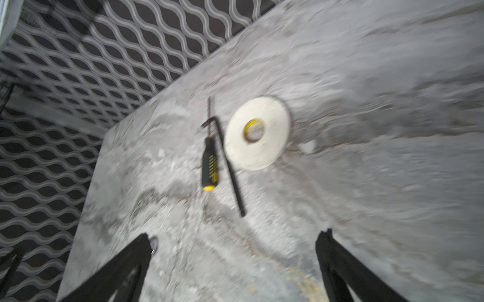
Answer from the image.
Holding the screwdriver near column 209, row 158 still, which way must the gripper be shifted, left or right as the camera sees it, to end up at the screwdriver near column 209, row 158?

Left

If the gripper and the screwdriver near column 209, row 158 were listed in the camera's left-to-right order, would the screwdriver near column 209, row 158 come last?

No

